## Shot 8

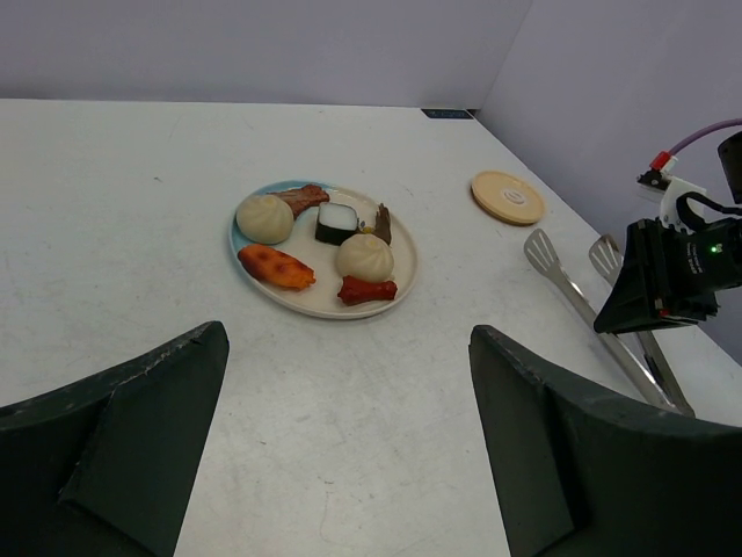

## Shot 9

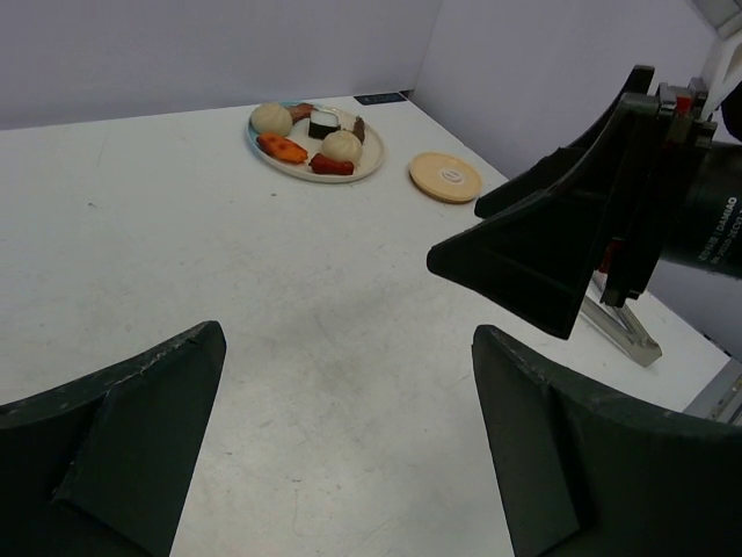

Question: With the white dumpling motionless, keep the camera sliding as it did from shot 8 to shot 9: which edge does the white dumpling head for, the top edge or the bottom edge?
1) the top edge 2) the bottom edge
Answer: 1

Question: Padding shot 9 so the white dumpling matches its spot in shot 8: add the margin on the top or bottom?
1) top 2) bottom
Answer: 1

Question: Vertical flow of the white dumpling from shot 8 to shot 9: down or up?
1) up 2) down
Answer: 1

